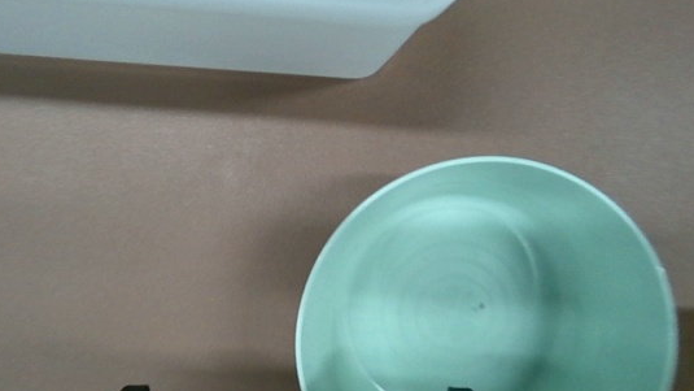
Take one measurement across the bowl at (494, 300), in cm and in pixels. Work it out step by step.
Real size ≈ 12.1 cm
Edge pixels: (297, 362), (673, 303)
Size in the image = sqrt((673 - 297)^2 + (362 - 303)^2) = 381 px
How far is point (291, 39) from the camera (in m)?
0.137
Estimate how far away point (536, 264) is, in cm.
19.9
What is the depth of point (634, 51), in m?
0.194
